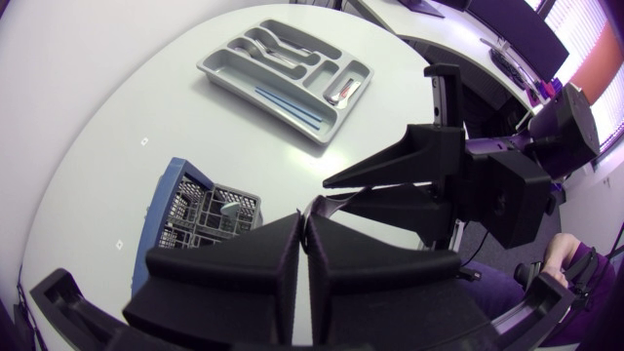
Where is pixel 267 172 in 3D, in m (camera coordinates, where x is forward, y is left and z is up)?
(0.407, 0.065, -0.024)

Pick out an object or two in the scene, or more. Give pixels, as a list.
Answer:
- drawer organizer (221, 74)

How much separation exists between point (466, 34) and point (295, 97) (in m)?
1.317

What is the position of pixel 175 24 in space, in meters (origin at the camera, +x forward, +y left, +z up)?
(0.553, 0.432, 0.453)

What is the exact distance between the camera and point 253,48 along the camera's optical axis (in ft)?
1.684

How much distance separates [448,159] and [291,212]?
0.303 metres

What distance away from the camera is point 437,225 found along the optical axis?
4.85 inches

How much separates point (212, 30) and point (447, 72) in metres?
0.728

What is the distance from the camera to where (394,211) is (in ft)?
0.419

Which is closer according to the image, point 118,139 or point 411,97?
point 118,139

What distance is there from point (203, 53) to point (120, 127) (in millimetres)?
314

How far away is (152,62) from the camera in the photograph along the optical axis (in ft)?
1.697

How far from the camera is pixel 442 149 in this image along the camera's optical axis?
11.2cm

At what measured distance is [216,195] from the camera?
0.259m

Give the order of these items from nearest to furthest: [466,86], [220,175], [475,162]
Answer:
[475,162]
[220,175]
[466,86]

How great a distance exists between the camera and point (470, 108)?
5.335 feet

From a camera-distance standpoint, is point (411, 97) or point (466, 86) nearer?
point (411, 97)

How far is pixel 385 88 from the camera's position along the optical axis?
0.550 metres
